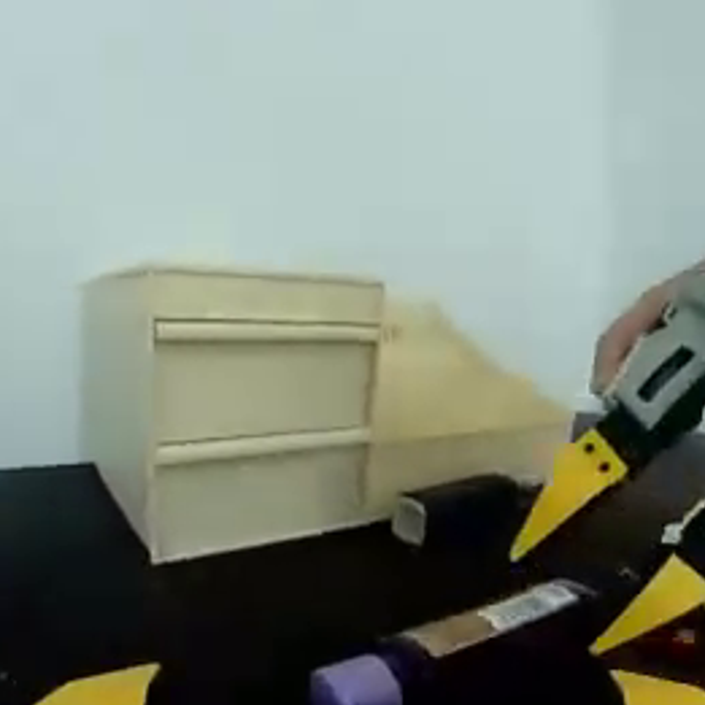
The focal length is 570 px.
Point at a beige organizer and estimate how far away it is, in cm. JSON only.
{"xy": [260, 409], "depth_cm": 29.1}
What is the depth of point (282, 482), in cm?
30.7
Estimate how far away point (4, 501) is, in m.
0.327
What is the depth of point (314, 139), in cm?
50.5
